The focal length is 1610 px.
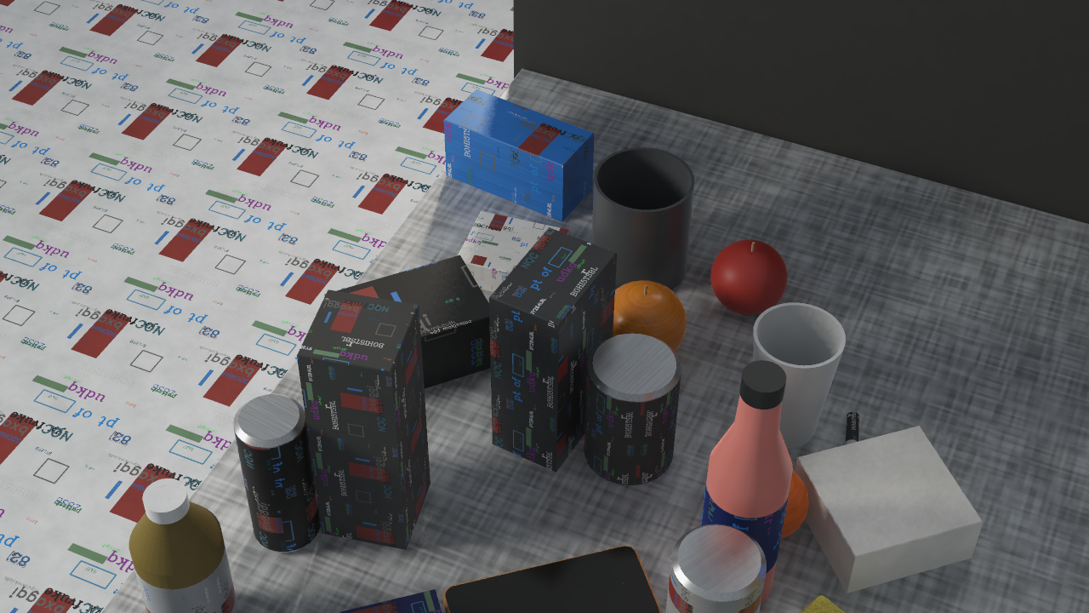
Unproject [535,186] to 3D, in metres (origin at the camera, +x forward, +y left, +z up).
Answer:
(1.541, 0.009, 0.114)

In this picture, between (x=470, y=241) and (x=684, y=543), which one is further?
(x=470, y=241)

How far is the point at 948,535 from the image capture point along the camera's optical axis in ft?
4.05

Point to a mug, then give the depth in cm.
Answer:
(644, 232), 142.2 cm

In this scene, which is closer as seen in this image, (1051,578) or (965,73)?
(1051,578)

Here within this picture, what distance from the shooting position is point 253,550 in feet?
4.17

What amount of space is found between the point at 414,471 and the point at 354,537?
0.252 feet

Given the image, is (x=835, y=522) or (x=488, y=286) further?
(x=488, y=286)

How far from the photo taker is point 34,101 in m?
3.13

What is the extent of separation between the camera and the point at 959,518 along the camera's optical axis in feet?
4.07

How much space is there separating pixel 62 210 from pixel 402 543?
1.84 m

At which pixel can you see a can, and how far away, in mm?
(277, 472), 1197 mm

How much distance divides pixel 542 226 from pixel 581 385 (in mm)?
242

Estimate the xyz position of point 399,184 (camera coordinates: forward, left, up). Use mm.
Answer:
(2962, 266, 224)

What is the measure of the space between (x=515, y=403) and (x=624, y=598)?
0.18 metres

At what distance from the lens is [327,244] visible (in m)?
2.84

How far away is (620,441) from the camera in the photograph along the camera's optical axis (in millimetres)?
1279

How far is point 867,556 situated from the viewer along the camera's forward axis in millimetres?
1218

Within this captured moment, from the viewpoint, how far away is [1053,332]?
1451 millimetres
